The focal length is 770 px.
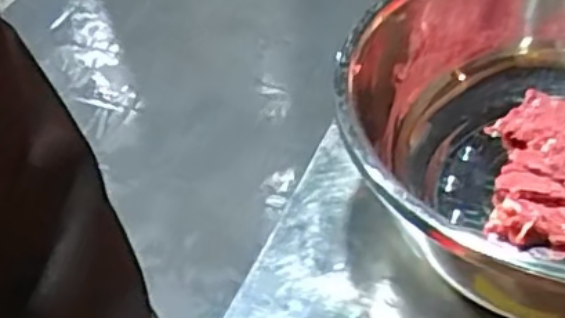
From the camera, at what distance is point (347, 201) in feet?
2.174

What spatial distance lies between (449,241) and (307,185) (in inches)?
9.90

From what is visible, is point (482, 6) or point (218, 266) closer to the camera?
point (482, 6)

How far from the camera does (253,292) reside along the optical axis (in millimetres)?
599

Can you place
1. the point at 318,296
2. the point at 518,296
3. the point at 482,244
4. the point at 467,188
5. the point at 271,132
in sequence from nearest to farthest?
1. the point at 482,244
2. the point at 518,296
3. the point at 318,296
4. the point at 467,188
5. the point at 271,132

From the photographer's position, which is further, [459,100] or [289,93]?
[289,93]

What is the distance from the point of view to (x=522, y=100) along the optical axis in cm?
72.1

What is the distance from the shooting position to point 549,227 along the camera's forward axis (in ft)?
1.942

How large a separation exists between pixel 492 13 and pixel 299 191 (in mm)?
234

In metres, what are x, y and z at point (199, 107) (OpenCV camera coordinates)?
(-0.216, -0.136, 2.098)

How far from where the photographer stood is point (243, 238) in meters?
1.751

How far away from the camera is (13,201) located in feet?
0.939

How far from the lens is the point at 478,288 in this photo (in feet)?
1.751

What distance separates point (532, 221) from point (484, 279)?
0.095 meters

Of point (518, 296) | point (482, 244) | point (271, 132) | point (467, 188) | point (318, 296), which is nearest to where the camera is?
point (482, 244)

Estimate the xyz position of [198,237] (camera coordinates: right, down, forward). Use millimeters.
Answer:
(-187, 177, 1773)

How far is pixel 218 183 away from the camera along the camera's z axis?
6.216 feet

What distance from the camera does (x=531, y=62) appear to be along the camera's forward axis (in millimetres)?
703

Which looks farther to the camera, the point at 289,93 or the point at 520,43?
the point at 289,93

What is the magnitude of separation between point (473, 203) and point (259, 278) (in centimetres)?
19.1

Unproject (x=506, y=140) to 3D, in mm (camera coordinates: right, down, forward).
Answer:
(205, -18, 689)

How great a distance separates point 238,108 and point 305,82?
0.198 m

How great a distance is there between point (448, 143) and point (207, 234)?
116.3cm
